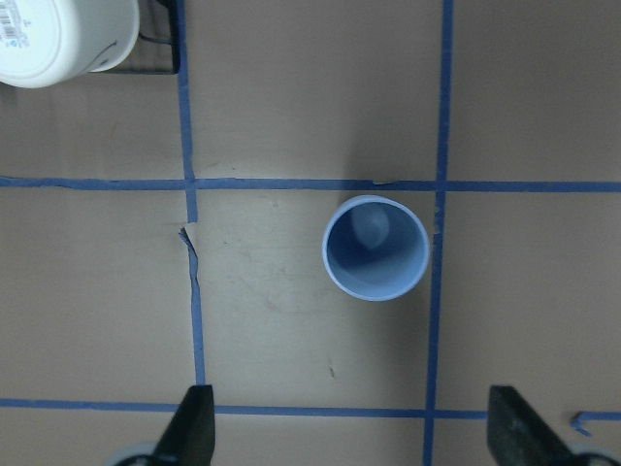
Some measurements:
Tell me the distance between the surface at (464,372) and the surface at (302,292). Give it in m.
about 0.188 metres
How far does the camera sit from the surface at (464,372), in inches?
about 18.4 inches
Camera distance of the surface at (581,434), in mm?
about 477 millimetres
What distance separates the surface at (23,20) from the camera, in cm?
about 25.9 centimetres
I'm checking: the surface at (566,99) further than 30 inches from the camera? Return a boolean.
false
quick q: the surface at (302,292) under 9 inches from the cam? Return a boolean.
false
